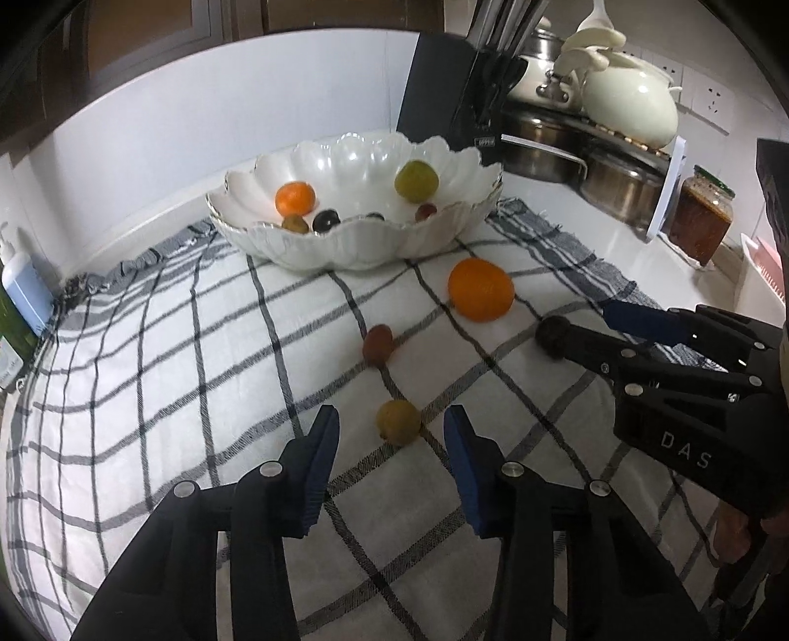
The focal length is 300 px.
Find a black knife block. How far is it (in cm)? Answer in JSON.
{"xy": [448, 89], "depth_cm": 27.1}
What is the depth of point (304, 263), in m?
0.212
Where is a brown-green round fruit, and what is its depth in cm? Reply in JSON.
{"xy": [417, 179], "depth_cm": 29.0}
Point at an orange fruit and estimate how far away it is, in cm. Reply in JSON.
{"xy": [481, 288], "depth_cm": 18.5}
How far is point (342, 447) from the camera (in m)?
0.148
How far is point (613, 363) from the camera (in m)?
0.101
